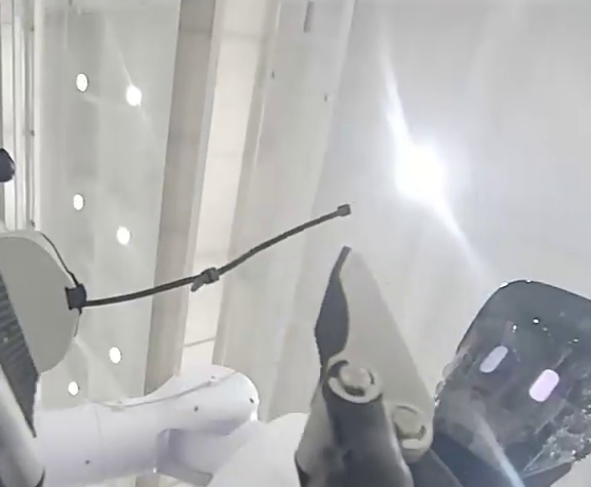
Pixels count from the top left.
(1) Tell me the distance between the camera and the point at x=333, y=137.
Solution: Approx. 3.72 meters.
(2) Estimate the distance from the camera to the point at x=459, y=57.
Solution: Approx. 3.16 meters.
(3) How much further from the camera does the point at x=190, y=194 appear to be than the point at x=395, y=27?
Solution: Approx. 0.85 meters.
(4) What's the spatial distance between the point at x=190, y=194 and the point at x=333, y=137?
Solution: Approx. 1.30 meters.
